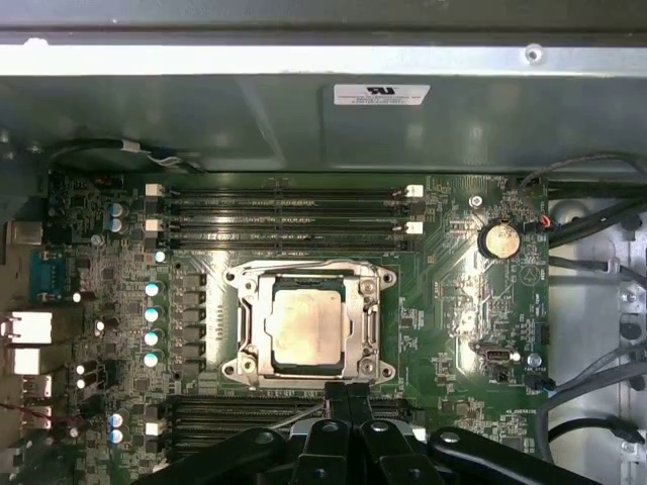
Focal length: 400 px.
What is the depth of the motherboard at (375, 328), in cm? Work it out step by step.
True span ≈ 27.9 cm
Edge pixels: (81, 328), (548, 328)
Span in pixels = 548 - 81 = 467 px
Distance from the camera = focal length * true span / span in pixels = 400 * 27.9 / 467 = 23.9 cm
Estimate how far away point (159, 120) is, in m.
0.166
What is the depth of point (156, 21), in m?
0.091
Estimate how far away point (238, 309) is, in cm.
23.6
